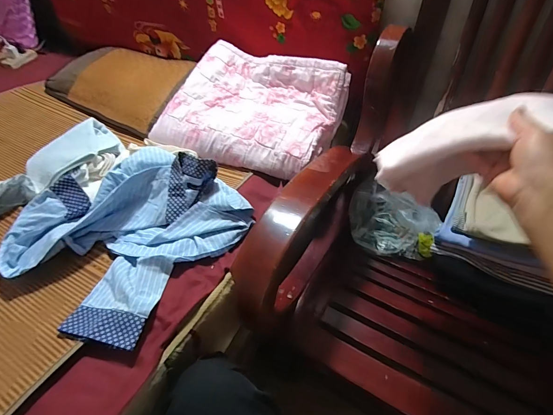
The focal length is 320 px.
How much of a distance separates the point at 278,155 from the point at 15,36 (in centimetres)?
139.4

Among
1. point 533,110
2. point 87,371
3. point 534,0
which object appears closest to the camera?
point 533,110

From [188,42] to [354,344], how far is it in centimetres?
102.1

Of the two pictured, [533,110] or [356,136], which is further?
[356,136]

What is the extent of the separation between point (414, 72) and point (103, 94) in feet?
2.957

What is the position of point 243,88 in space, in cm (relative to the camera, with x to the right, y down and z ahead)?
(-9.0, -32.9, 87.7)

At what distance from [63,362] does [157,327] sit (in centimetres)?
12.7

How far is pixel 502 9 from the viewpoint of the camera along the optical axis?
64.4 cm

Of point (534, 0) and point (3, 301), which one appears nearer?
point (3, 301)

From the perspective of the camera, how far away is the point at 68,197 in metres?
0.669

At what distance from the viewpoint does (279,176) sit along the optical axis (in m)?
0.728

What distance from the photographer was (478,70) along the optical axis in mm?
706

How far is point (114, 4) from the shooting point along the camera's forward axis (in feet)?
3.529

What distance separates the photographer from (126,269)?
56.2 centimetres

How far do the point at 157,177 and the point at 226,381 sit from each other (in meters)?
0.414

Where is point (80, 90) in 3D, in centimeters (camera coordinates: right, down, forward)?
(-63.4, -37.6, 103.1)

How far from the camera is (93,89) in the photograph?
1.011 metres

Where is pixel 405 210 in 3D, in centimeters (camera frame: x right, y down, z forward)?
(31.0, 0.7, 75.9)

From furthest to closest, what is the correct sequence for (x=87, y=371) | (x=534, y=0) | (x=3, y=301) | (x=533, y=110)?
(x=534, y=0) > (x=3, y=301) > (x=87, y=371) > (x=533, y=110)

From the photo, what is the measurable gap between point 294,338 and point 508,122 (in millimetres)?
503

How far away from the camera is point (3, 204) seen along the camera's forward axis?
2.358 feet

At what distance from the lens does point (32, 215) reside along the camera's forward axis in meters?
0.635

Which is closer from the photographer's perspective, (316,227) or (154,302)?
(154,302)
